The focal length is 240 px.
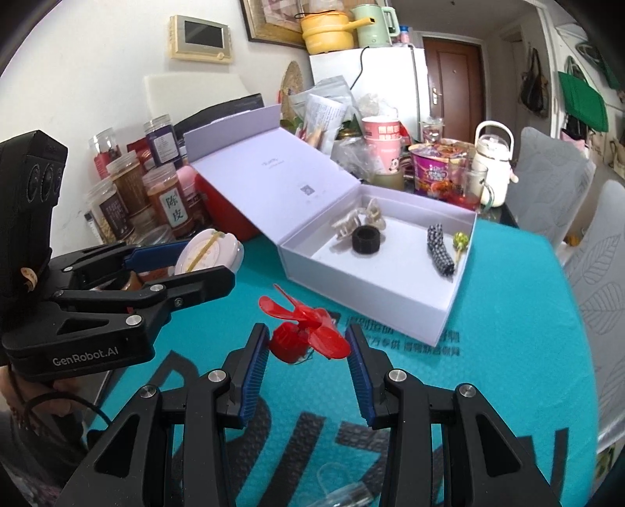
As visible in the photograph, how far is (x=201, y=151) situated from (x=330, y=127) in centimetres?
35.2

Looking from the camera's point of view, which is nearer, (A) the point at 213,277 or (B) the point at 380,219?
(A) the point at 213,277

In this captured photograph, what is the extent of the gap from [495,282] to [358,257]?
0.214 meters

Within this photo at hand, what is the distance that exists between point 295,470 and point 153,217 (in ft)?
1.339

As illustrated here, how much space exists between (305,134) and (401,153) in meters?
0.227

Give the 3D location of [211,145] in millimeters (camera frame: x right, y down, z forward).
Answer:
(-167, -210, 359)

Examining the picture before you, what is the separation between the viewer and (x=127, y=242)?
1.019ft

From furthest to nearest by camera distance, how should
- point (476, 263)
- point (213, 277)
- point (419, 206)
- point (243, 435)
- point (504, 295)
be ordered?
point (419, 206), point (476, 263), point (504, 295), point (243, 435), point (213, 277)

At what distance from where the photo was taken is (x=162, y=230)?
315 millimetres

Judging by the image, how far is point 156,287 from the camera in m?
0.099

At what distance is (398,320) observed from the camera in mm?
242

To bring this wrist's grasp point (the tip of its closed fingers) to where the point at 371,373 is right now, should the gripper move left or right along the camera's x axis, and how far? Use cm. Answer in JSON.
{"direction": "right", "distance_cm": 2.1}

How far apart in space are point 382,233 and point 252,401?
0.364 metres

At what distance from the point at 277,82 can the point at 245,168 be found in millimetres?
683

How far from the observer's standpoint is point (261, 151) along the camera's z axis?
1.308 feet

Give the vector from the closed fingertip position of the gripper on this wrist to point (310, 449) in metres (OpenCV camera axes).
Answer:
(0.002, 0.127, 0.040)

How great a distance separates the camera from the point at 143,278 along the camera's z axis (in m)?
0.294

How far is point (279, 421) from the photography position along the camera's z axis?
194mm

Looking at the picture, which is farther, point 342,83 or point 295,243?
point 342,83

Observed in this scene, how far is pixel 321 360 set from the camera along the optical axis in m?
0.240

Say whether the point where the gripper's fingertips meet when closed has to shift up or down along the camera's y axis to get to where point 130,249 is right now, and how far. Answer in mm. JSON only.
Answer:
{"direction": "up", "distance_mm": 49}

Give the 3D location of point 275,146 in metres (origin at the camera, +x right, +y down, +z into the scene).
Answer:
(-0.060, -0.229, 0.416)

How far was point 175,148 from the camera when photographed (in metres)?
0.370

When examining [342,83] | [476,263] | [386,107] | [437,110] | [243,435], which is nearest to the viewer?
[243,435]

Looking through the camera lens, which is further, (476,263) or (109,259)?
(476,263)

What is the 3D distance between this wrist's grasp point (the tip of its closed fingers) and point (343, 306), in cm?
17.0

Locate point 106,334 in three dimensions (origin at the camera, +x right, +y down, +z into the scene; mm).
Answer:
(-74, 25, 64)
